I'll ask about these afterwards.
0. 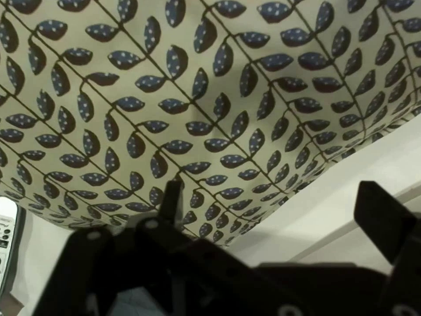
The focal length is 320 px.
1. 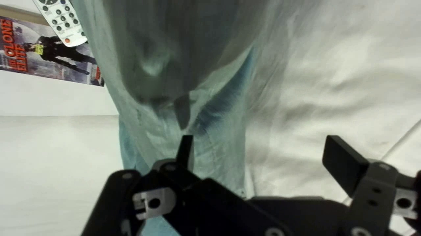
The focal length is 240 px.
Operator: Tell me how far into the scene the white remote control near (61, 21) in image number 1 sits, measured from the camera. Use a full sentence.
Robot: Along the camera's viewing axis, the white remote control near (61, 21) in image number 1 is 386 millimetres out.
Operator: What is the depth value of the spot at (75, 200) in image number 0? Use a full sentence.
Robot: Along the camera's viewing axis, the spot at (75, 200) in image number 0 is 258 millimetres out.
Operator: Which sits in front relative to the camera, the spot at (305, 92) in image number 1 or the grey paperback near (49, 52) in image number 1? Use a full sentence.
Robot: Of the spot at (305, 92) in image number 1 and the grey paperback near (49, 52) in image number 1, the shallower in depth is the spot at (305, 92) in image number 1.
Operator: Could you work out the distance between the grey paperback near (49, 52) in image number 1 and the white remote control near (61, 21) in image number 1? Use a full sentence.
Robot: In the real scene, the grey paperback near (49, 52) in image number 1 and the white remote control near (61, 21) in image number 1 are separated by 70 millimetres, point to point.
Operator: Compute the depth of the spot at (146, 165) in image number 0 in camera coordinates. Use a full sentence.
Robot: The estimated depth of the spot at (146, 165) in image number 0 from the camera is 233 millimetres.
